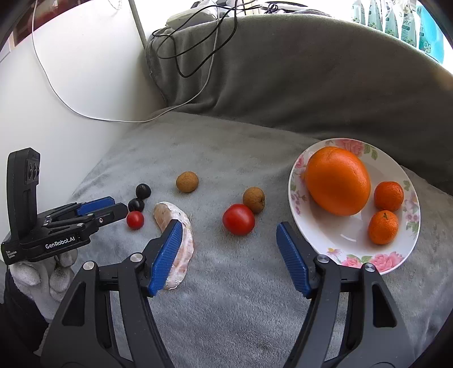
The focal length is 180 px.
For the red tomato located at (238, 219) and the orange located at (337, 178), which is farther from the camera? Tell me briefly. It would be the red tomato.
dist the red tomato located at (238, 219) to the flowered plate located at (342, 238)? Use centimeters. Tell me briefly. I'd say 11.1cm.
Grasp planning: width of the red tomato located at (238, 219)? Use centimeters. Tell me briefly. Around 3.2cm, I'd say.
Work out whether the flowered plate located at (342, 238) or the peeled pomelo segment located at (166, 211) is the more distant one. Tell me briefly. The peeled pomelo segment is more distant.
